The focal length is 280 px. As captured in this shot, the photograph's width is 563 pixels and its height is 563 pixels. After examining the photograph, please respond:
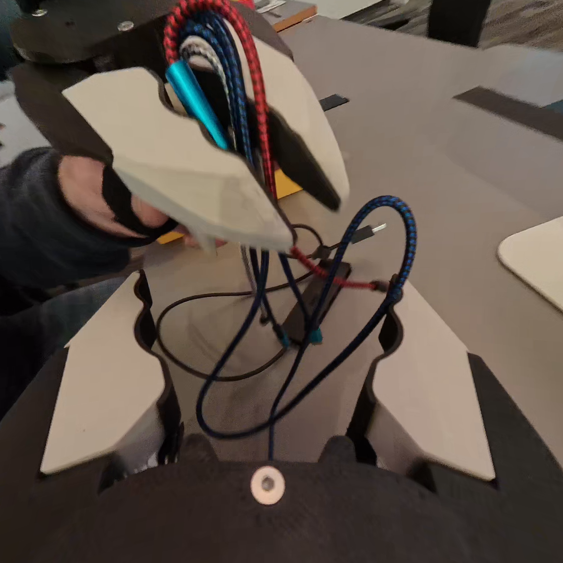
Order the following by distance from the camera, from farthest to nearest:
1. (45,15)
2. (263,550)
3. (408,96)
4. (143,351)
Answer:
(408,96)
(45,15)
(143,351)
(263,550)

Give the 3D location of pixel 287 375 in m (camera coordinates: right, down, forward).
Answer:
(0.005, 0.088, 0.252)

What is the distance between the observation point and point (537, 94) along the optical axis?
1.475 ft

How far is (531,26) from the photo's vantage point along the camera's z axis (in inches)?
93.39

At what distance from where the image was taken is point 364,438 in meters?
0.204

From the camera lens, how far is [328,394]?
23.3 centimetres

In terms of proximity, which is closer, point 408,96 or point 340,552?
point 340,552

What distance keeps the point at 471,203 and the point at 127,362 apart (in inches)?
15.26

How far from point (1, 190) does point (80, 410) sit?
26.6 centimetres

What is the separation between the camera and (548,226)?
0.941 ft

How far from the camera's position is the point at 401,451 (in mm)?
63

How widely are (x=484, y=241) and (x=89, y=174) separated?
0.344 m

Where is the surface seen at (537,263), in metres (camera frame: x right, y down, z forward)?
(0.228, -0.015, 0.264)

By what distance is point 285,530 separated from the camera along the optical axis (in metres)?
0.042

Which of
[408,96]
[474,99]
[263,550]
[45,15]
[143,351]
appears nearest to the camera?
[263,550]

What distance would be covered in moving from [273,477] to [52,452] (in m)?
0.046

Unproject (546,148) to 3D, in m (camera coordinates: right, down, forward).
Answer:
(0.321, -0.161, 0.367)

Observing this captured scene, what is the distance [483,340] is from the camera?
0.767ft

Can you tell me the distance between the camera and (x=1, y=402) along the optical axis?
258mm

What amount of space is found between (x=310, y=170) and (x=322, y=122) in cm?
1.8

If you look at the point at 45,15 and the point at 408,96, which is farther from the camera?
the point at 408,96

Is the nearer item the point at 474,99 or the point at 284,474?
the point at 284,474

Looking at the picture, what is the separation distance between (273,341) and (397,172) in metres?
0.309
